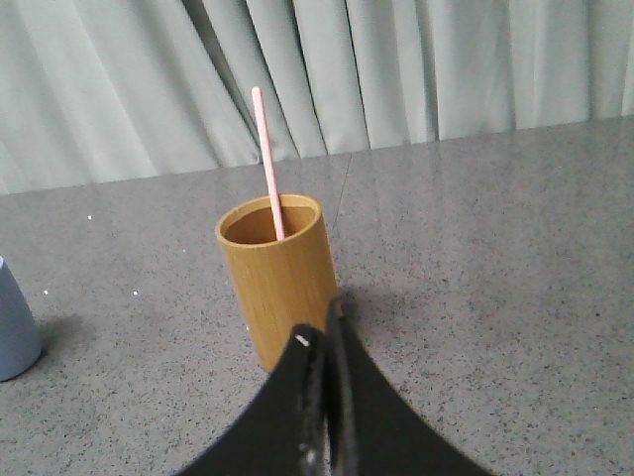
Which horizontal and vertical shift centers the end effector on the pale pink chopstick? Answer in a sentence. The gripper is lined up with the pale pink chopstick once it moves 4.9 cm to the left and 2.7 cm up.
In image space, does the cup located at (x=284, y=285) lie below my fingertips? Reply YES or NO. NO.
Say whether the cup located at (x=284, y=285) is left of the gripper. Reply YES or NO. YES
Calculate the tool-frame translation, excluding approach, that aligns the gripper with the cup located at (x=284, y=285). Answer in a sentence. The alignment correction needed for the cup located at (x=284, y=285) in gripper coordinates is 2.5 cm to the left and 9.0 cm down.
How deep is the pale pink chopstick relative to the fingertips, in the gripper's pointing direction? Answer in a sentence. The forward offset of the pale pink chopstick from the gripper's fingertips along the gripper's axis is 30.2 cm.
